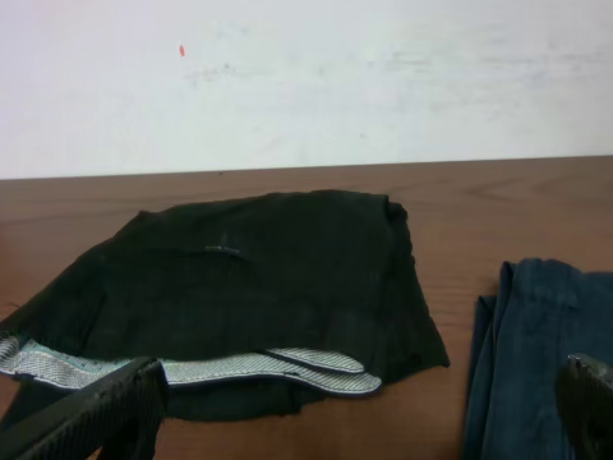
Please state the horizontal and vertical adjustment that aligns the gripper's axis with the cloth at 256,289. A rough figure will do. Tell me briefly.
Move the gripper 3 inches left and 4 inches down.

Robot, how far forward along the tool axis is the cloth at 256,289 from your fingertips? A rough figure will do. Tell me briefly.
Approx. 7 inches.

